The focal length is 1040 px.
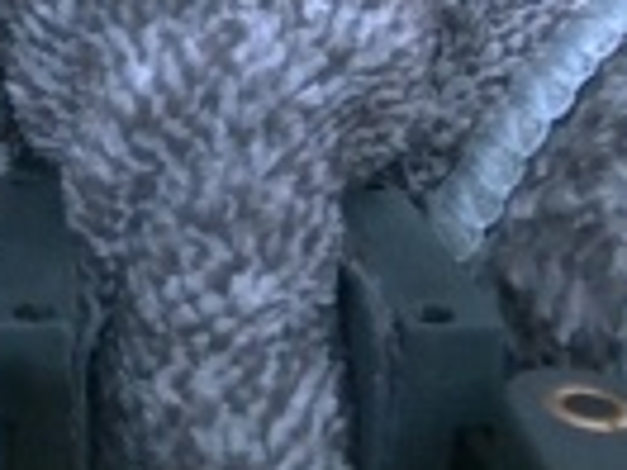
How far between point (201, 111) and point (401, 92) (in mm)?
18

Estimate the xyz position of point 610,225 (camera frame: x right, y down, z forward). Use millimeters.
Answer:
(21, -1, 80)

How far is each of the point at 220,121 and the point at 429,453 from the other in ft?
0.087

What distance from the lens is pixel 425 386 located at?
0.072 m

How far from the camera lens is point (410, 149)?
0.088 metres

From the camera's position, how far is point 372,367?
73mm

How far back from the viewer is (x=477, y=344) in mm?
71

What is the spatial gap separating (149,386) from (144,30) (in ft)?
0.083

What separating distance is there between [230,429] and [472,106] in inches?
1.33

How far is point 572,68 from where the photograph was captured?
86 mm

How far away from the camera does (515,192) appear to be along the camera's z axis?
87 millimetres

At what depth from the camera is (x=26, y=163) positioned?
81 mm

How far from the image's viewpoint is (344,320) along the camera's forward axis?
0.253 ft

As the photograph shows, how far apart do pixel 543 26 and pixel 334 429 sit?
0.037m

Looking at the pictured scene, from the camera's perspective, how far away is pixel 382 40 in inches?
3.06

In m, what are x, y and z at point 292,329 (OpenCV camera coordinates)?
(-0.002, 0.007, 0.073)

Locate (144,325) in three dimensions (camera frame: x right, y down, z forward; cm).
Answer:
(-1.2, 0.6, 7.1)
